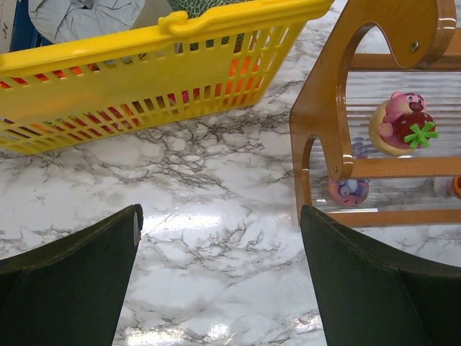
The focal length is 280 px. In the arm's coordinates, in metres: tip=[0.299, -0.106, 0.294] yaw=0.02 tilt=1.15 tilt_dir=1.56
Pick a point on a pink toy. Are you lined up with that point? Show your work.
Pink toy: at (400, 122)
Where the gripper would land if lowered straight down: (216, 241)
Offset right in the image ≈ 0.168 m
Offset up in the image ≈ 0.097 m
Image right, in the arm's axes = (cos(yaw), sin(yaw)) = (cos(0.02), sin(0.02)) = (1.000, 0.020)
Image up, in the arm's axes = (-sin(yaw), cos(yaw)) = (-0.020, 1.000)
Move = offset right × image right + offset up × image up = 0.168 × (1.000, 0.020) + 0.097 × (-0.020, 1.000) = (0.166, 0.100) m
New position = tip + move = (0.299, -0.106) + (0.166, 0.100) = (0.465, -0.006) m
Length of the move = √(0.166² + 0.100²) = 0.194 m
Lined up (within 0.02 m)? 0.194 ≥ 0.02, so no
